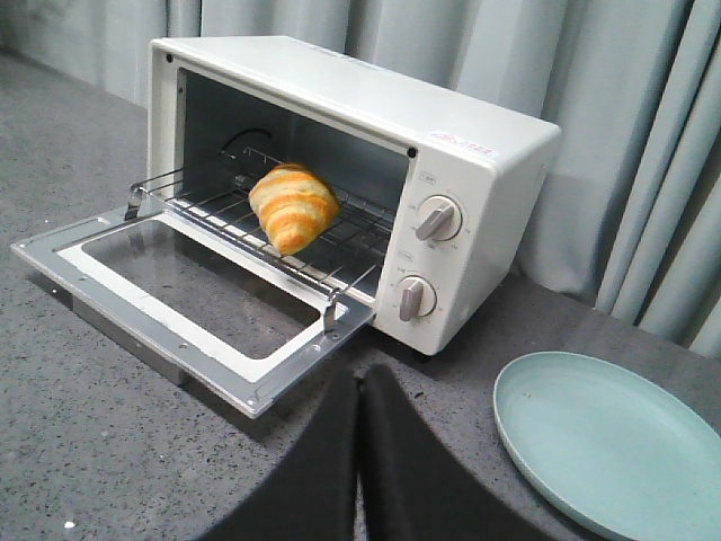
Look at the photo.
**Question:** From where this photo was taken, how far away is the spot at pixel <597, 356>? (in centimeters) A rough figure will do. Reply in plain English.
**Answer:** The spot at pixel <597, 356> is at a depth of 58 centimetres.

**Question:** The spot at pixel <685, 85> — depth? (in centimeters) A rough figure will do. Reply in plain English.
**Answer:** The distance between the lens and the spot at pixel <685, 85> is 55 centimetres.

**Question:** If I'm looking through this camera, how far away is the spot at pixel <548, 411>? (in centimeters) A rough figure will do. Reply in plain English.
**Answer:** From the look of it, the spot at pixel <548, 411> is 48 centimetres from the camera.

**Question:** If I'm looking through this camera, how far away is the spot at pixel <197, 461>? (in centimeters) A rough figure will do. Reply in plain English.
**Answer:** From the viewpoint of this photo, the spot at pixel <197, 461> is 38 centimetres away.

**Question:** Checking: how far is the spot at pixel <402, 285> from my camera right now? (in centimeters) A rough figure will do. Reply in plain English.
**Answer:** The depth of the spot at pixel <402, 285> is 47 centimetres.

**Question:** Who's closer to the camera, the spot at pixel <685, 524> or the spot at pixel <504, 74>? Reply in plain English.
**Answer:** The nearer to the camera, of the spot at pixel <685, 524> and the spot at pixel <504, 74>, is the spot at pixel <685, 524>.

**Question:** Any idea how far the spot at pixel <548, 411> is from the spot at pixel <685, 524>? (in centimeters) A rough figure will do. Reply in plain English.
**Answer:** The direct distance between the spot at pixel <548, 411> and the spot at pixel <685, 524> works out to 12 centimetres.

